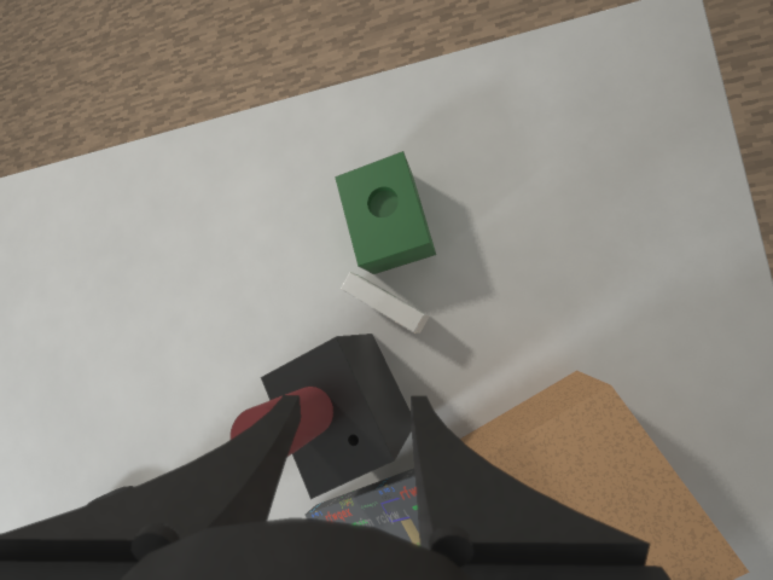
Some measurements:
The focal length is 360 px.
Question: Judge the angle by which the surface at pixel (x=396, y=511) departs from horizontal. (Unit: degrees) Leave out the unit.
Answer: 29

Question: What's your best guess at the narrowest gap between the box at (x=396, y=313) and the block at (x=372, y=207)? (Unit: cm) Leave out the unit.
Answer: 0.6

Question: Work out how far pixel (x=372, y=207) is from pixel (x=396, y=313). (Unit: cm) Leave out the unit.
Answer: 7.4

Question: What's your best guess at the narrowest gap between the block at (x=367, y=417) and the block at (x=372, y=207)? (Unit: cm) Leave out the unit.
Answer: 4.4

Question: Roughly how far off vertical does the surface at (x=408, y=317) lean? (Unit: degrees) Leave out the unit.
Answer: 90

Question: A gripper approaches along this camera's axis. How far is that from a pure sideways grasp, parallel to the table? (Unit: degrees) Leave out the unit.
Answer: 76

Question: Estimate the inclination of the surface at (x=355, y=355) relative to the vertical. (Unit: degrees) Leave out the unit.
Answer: 0

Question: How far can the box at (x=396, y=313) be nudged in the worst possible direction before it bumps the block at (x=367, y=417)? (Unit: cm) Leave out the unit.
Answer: 1.9

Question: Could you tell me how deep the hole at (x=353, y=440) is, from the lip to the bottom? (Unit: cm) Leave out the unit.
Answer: 1.1

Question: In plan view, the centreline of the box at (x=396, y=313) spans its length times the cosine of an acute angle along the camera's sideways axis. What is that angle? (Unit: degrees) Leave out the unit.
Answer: 30

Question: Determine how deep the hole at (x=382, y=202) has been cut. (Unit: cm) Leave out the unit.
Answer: 0.7

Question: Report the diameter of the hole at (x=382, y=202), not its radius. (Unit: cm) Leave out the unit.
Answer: 2.1

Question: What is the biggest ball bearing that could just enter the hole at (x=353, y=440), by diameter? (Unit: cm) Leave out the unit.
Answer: 0.6

